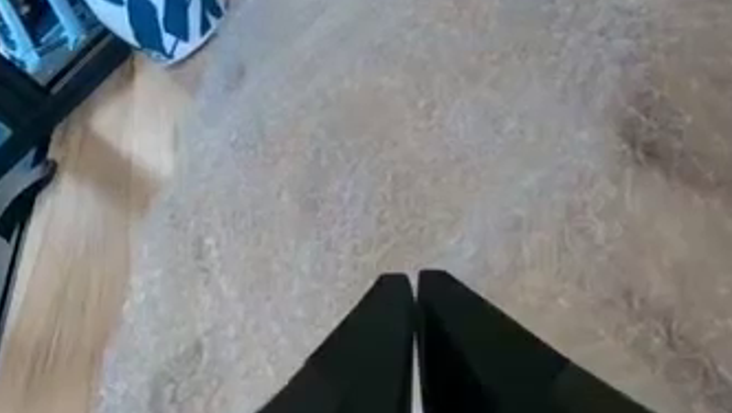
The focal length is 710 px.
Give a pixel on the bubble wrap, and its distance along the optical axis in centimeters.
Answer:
(579, 117), 19.8 centimeters

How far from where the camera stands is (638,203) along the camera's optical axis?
0.552 feet

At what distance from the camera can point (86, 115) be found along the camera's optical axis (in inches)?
21.19

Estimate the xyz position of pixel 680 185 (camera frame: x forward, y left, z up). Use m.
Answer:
(0.164, -0.072, 0.005)

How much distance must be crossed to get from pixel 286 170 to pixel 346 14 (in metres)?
0.099

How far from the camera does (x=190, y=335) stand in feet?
0.847

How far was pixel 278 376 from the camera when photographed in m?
0.213

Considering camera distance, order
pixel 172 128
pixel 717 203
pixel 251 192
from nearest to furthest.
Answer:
pixel 717 203 < pixel 251 192 < pixel 172 128

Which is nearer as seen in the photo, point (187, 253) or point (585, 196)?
point (585, 196)

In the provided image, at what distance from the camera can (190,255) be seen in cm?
29.4

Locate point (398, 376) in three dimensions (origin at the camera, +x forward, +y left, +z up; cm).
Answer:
(7.1, -0.3, -1.7)

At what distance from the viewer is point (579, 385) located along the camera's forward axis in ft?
0.227

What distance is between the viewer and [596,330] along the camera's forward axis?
6.12 inches

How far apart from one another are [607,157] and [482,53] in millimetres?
80

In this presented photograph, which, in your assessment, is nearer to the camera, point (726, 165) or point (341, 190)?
point (726, 165)

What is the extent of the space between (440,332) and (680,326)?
8.1 cm

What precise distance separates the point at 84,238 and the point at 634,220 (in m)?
0.305

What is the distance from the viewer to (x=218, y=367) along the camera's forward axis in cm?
23.5
